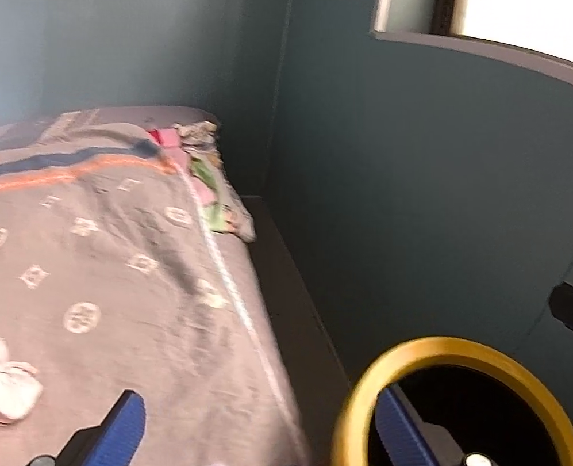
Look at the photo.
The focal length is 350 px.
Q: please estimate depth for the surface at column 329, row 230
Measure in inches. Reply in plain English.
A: Seen from the camera, the surface at column 329, row 230 lies at a depth of 42.5 inches.
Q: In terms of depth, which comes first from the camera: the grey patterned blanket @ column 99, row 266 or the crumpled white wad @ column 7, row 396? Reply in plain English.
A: Of the grey patterned blanket @ column 99, row 266 and the crumpled white wad @ column 7, row 396, the lower depth value goes to the crumpled white wad.
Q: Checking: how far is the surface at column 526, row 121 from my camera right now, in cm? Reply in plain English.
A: From the lens, the surface at column 526, row 121 is about 41.4 centimeters away.
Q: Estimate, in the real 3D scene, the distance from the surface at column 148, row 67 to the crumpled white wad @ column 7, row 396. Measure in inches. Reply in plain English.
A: The direct distance between the surface at column 148, row 67 and the crumpled white wad @ column 7, row 396 works out to 60.1 inches.
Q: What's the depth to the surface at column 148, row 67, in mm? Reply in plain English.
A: The distance from the camera to the surface at column 148, row 67 is 1391 millimeters.
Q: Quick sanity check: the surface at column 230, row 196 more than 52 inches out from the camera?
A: No.
